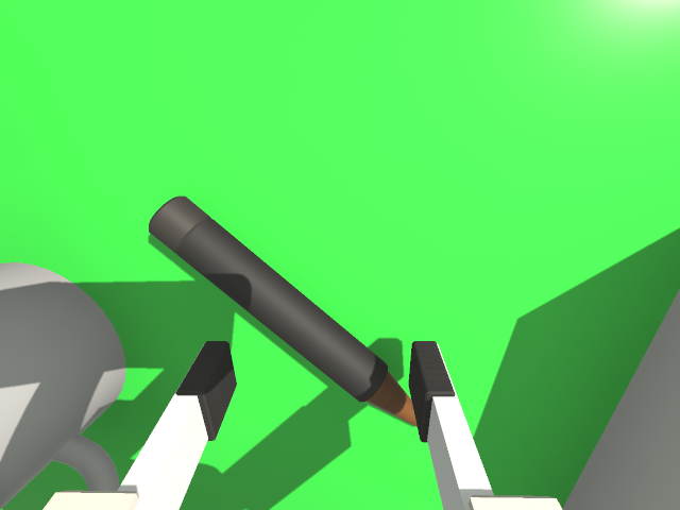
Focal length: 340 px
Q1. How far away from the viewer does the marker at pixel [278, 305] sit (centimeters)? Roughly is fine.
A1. 11 centimeters, roughly.

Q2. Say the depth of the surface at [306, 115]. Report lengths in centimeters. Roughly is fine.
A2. Somewhere near 11 centimeters.

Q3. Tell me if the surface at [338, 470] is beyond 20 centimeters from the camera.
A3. No

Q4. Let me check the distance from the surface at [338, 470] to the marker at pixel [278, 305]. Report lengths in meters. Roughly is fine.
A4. They're about 0.09 meters apart.

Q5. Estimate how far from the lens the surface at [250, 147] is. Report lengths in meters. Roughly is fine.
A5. That's 0.11 meters.

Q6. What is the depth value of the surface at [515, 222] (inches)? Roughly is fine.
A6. Close to 4 inches.

